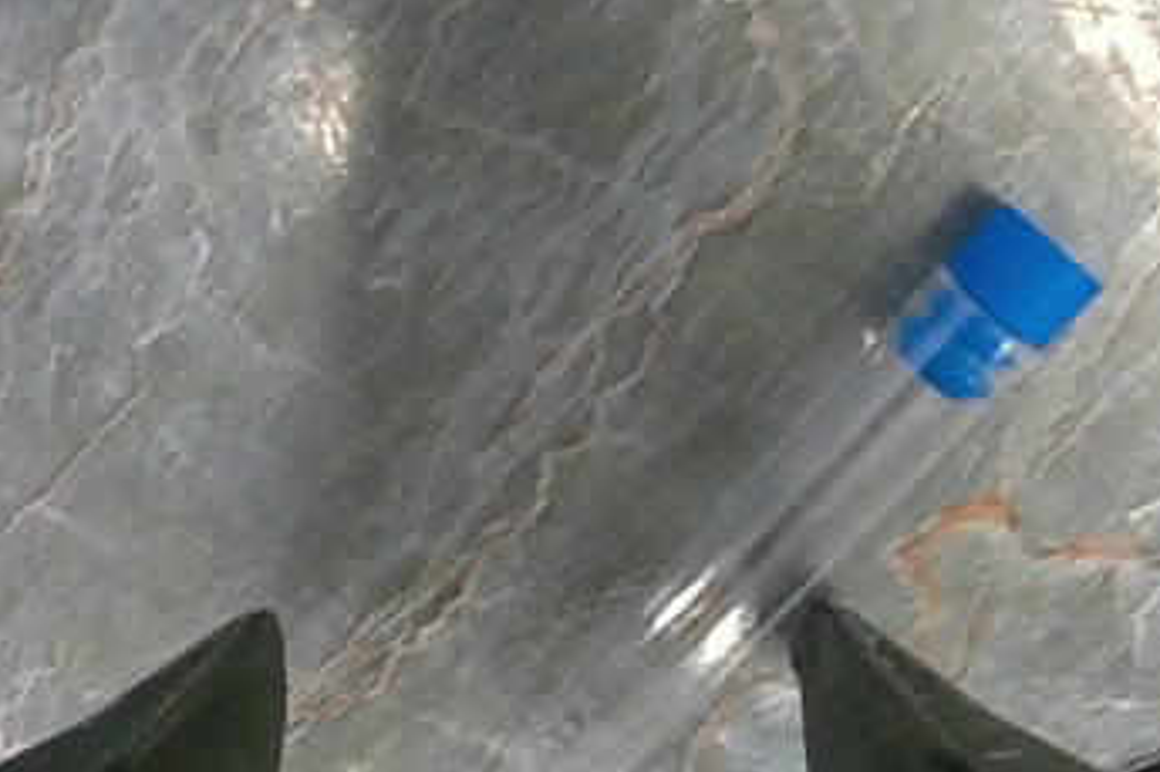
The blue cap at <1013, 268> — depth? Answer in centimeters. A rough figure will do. 13 centimeters
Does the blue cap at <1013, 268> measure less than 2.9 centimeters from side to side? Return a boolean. true
